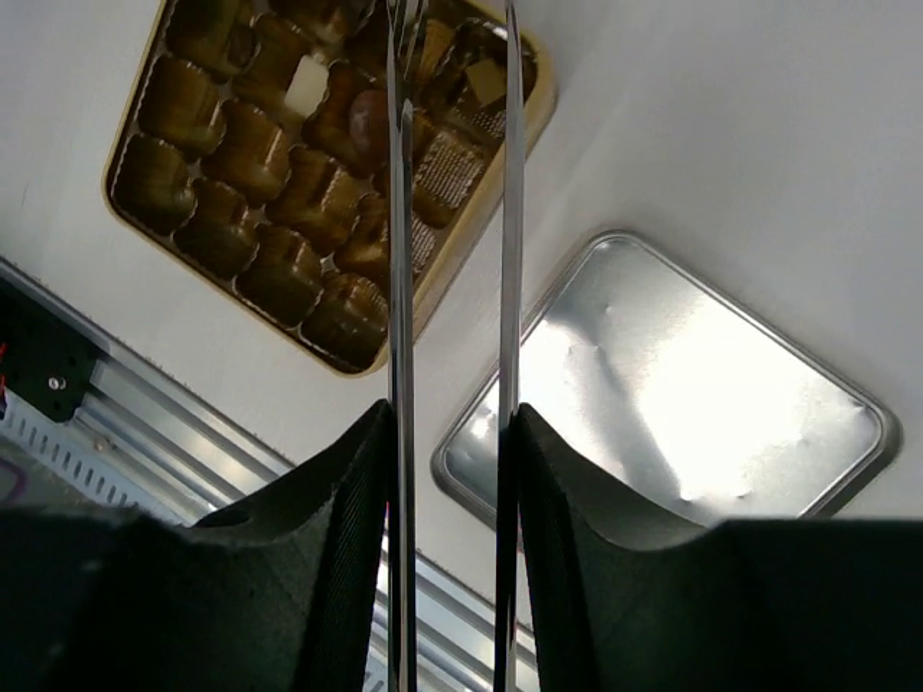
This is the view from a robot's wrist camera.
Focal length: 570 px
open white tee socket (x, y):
no open white tee socket in view
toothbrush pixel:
toothbrush not found
